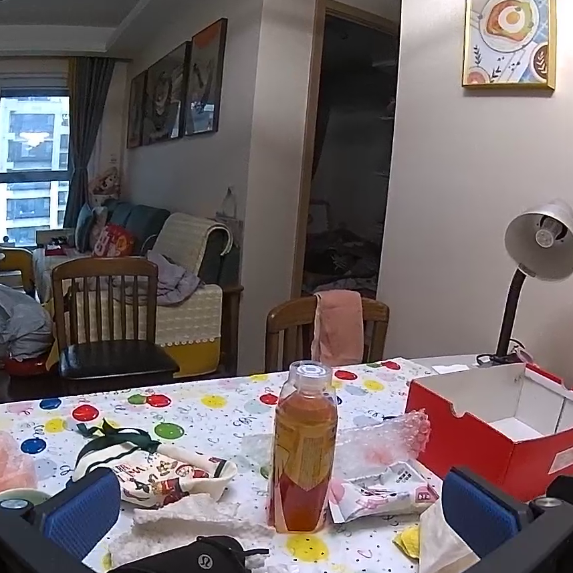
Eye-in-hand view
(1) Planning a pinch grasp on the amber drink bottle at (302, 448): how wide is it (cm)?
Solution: ~6.5 cm
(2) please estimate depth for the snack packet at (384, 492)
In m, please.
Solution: ~0.575 m
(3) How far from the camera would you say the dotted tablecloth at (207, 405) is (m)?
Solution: ~0.812 m
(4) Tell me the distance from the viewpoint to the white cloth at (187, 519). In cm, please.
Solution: ~44.2 cm
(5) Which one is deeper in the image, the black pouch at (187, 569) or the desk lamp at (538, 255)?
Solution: the desk lamp
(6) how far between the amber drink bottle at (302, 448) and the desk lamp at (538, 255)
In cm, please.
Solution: ~60.7 cm
